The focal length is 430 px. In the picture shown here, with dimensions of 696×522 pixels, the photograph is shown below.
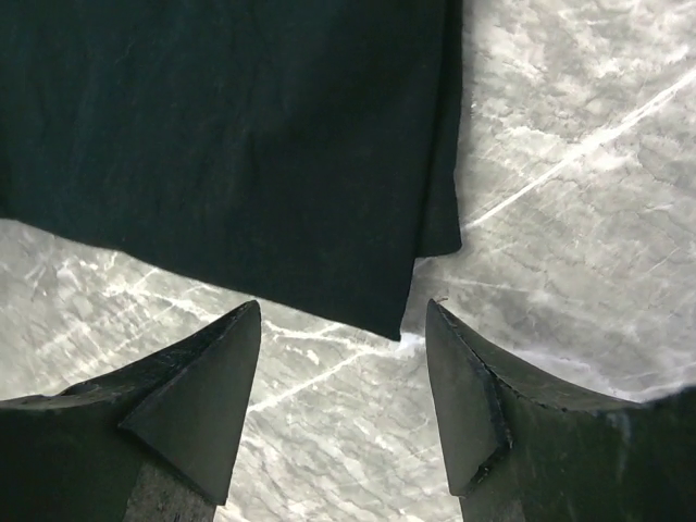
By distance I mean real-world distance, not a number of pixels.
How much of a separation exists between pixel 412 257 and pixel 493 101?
0.071m

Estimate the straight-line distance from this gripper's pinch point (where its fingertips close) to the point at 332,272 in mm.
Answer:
46

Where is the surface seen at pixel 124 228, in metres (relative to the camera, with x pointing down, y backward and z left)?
(-0.017, -0.237, 0.129)

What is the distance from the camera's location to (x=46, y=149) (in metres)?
0.261

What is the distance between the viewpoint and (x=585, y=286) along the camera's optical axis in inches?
6.85

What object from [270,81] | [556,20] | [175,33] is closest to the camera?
[556,20]

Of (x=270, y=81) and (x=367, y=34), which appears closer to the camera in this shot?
(x=367, y=34)

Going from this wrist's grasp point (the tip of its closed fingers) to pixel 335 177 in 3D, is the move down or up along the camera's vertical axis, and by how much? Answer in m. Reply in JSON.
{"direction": "up", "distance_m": 0.052}

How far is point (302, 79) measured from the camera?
170mm

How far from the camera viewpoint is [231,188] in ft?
0.628

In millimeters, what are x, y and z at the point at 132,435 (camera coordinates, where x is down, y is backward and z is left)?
(28, -66, 35)

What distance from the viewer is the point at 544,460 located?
0.055 metres

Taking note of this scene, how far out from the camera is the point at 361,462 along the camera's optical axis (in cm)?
23.8

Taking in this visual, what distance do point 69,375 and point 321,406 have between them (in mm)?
227

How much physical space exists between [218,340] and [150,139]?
6.06 inches

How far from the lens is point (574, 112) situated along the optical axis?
0.533 ft

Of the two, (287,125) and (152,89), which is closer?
(287,125)

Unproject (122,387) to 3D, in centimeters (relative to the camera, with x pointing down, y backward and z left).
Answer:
(2.3, -7.6, 4.2)

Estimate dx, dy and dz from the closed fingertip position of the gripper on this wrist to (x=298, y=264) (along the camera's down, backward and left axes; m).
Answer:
(-0.016, -0.046, 0.021)

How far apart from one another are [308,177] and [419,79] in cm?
5.9

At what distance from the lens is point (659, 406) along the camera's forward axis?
38mm

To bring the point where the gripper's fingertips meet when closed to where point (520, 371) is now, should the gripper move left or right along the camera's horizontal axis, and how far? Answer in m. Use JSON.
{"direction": "right", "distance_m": 0.039}

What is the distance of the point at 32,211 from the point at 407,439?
27.5 centimetres

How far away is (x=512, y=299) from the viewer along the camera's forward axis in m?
0.187

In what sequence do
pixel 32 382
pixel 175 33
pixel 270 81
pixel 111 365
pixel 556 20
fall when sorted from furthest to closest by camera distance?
pixel 32 382 > pixel 111 365 > pixel 175 33 > pixel 270 81 > pixel 556 20

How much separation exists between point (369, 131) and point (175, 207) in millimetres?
108
